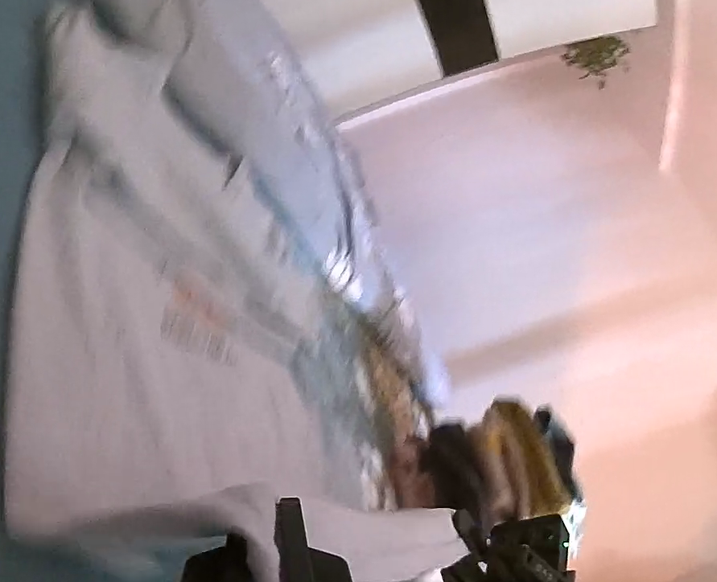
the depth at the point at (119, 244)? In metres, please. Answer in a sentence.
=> The camera sees the point at (119, 244) at a depth of 0.26 metres.
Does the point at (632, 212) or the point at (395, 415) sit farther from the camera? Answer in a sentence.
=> Ranking the point at (632, 212) and the point at (395, 415) by depth, the farther comes out as the point at (632, 212).
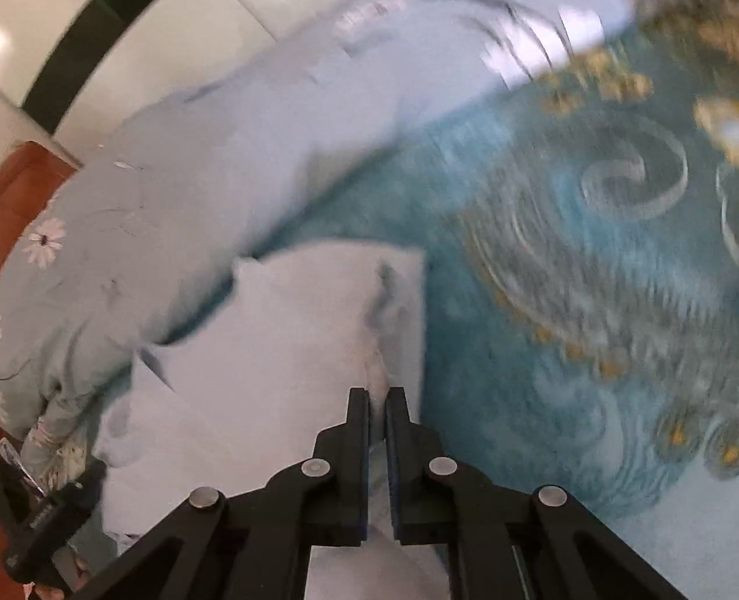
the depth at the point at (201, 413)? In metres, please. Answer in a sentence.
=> The camera sees the point at (201, 413) at a depth of 0.23 metres.
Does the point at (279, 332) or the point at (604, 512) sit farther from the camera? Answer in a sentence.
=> Ranking the point at (279, 332) and the point at (604, 512) by depth, the farther comes out as the point at (279, 332).
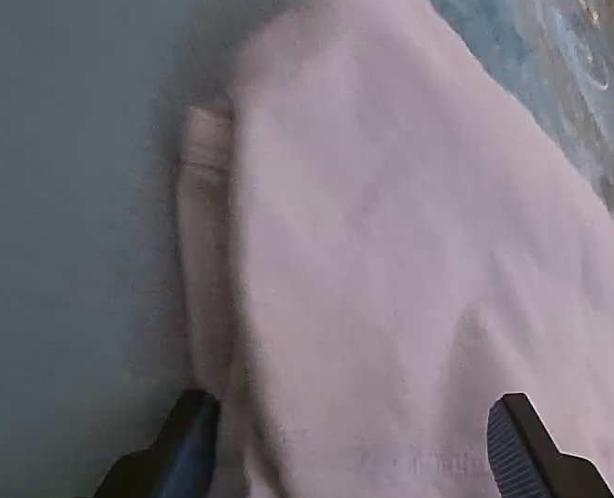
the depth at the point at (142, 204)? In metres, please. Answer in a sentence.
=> The camera sees the point at (142, 204) at a depth of 0.12 metres.
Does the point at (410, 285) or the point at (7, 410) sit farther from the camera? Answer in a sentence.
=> Ranking the point at (410, 285) and the point at (7, 410) by depth, the farther comes out as the point at (410, 285).
